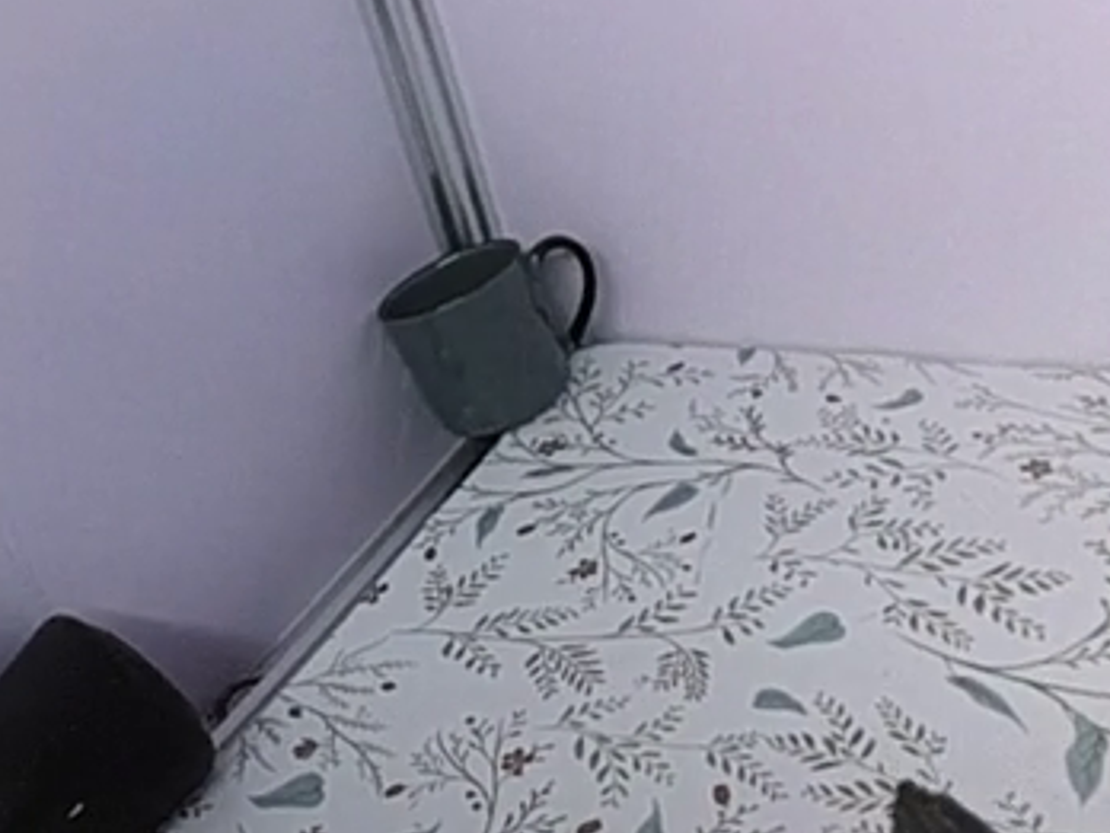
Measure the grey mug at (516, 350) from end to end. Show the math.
Real size: about 10.6 cm
Opposite edges: (466, 249), (544, 406)
Size in the image = sqrt((544 - 466)^2 + (406 - 249)^2) = 175 px
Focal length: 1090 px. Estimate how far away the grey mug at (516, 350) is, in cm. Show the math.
Depth = focal length * real size / size in the image = 1090 * 10.6 / 175 = 66.0 cm
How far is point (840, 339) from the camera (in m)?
0.588
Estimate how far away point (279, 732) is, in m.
0.462
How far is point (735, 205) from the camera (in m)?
0.586
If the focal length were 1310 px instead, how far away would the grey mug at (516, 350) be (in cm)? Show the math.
Depth = focal length * real size / size in the image = 1310 * 10.6 / 175 = 79.3 cm
